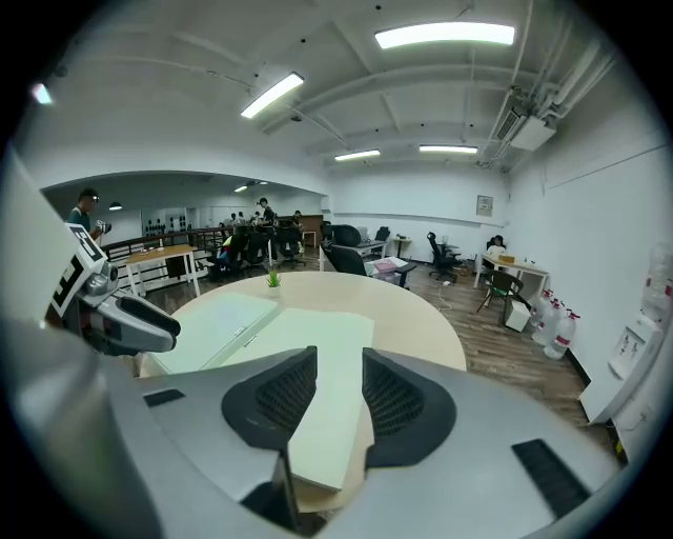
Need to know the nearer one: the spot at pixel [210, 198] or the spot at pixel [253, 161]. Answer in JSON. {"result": "spot at pixel [253, 161]"}
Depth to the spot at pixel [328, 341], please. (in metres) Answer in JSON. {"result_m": 0.30}
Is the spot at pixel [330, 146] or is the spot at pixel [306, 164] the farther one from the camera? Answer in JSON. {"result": "spot at pixel [306, 164]"}
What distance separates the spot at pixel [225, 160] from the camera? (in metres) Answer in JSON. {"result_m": 2.58}
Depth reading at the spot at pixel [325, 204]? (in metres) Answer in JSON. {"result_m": 5.81}
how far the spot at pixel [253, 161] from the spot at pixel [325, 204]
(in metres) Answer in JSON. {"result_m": 3.10}
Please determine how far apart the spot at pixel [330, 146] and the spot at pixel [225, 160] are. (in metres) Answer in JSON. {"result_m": 2.83}
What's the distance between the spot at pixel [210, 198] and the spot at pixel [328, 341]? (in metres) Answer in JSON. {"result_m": 7.55}
